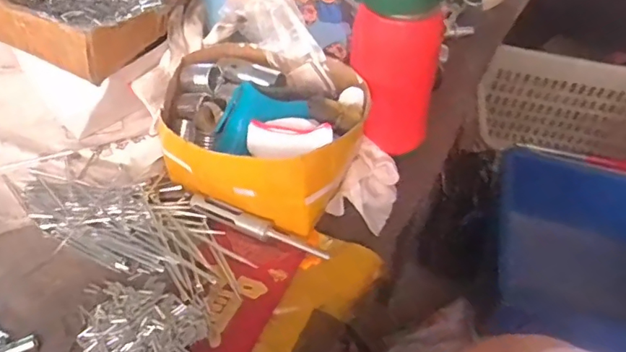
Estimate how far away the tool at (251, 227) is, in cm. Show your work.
Edge pixels: (189, 203), (330, 256)
Actual span across the view ≈ 13.3 cm
Apparent span = √((330 − 189)² + (256 − 203)²) = 151 px
Focal length ≈ 520 px
Distance = focal length × actual span ÷ apparent span = 520 × 13.3 ÷ 151 = 45.8 cm
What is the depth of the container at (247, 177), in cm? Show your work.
Edge pixels: (167, 88), (350, 165)
Actual span across the view ≈ 18.5 cm
Apparent span = √((350 − 167)² + (165 − 88)²) = 199 px
Distance = focal length × actual span ÷ apparent span = 520 × 18.5 ÷ 199 = 48.3 cm
